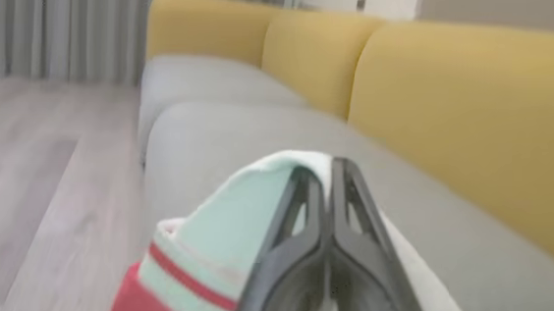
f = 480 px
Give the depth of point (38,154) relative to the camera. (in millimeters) 1856 millimeters
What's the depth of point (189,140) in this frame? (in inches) 40.8 inches
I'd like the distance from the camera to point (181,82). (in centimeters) 171.7 centimeters
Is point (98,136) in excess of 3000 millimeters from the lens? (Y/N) N
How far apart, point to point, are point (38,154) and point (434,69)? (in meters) 1.473 meters
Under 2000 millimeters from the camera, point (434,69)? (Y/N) Y
